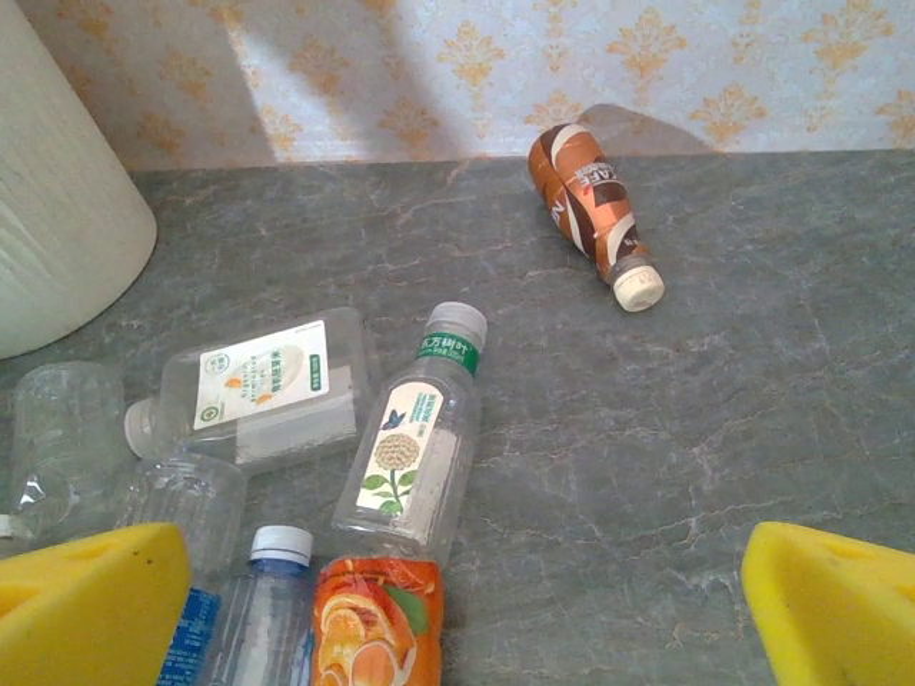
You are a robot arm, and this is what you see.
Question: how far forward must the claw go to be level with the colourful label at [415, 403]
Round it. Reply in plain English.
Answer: The approach depth from the fingertips to the colourful label at [415, 403] is about 20 cm.

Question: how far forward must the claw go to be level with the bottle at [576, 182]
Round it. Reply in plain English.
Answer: The approach depth from the fingertips to the bottle at [576, 182] is about 36 cm.

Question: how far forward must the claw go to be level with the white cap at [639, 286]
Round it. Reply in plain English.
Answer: The approach depth from the fingertips to the white cap at [639, 286] is about 29 cm.

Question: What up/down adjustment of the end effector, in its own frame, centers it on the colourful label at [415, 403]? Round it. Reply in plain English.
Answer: The up/down move of the end effector in its own frame that lines it up with the colourful label at [415, 403] is 10 cm down.

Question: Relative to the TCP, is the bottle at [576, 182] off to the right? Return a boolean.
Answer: True

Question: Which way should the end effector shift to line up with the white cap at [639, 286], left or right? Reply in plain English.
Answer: With respect to the fingers, the white cap at [639, 286] is located on the right.

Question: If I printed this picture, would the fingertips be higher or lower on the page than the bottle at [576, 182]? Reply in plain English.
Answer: The fingertips are lower in the picture.

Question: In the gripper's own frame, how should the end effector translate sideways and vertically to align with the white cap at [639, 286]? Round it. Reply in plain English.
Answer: The alignment correction needed for the white cap at [639, 286] in the end effector's frame is 12 cm right and 6 cm down.

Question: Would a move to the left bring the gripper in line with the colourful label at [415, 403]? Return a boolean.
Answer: True

